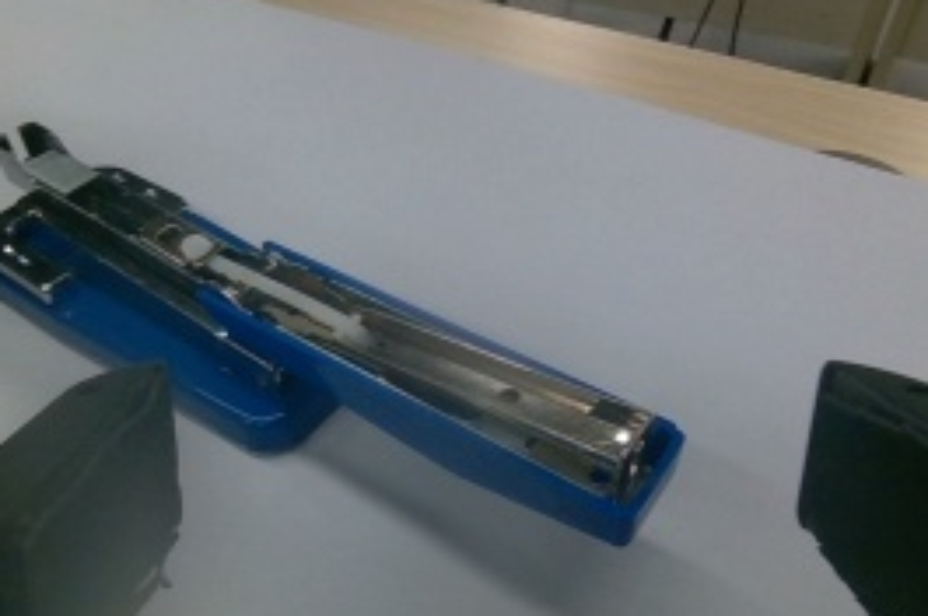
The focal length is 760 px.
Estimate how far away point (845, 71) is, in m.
1.241
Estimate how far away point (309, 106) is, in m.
0.307
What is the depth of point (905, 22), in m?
1.157
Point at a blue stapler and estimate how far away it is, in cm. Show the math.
Location: (281, 341)
Endpoints: (265, 449), (346, 278)
Apparent size = √((346 − 265)² + (449 − 278)²) = 189 px
True size ≈ 4.6 cm
Distance from the camera = focal length × true size ÷ apparent size = 760 × 4.6 ÷ 189 = 18.5 cm
